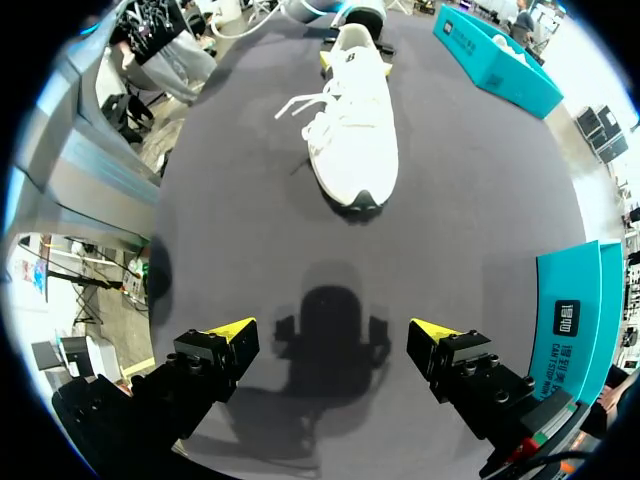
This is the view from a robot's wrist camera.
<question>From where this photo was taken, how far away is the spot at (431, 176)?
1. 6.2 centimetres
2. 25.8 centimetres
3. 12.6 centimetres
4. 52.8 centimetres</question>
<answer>2</answer>
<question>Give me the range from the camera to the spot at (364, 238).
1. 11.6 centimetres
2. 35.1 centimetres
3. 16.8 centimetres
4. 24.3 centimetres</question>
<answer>4</answer>
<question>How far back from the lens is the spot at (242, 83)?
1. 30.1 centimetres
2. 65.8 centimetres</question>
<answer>1</answer>
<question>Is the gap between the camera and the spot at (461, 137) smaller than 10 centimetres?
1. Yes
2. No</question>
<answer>2</answer>
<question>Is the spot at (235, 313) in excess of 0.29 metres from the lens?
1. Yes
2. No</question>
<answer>2</answer>
